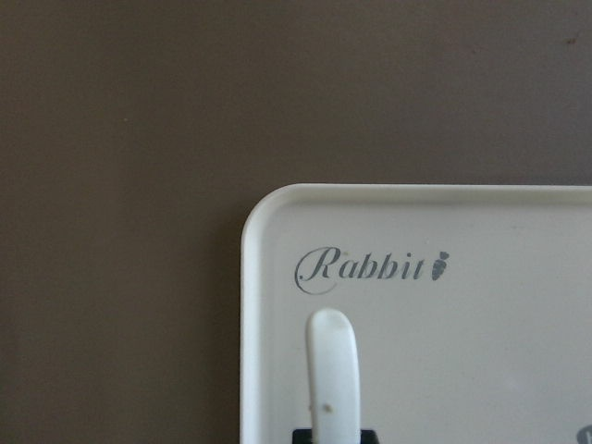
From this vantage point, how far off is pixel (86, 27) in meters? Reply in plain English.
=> Estimated at 0.257 meters.
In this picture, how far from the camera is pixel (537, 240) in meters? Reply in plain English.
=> Roughly 0.241 meters from the viewpoint.
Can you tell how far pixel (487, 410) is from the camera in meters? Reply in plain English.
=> 0.241 meters or so.
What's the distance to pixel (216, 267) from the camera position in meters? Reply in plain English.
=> It's about 0.252 meters away.
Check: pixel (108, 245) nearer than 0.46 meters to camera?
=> yes
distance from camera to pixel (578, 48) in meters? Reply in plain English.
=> Depth: 0.243 meters.
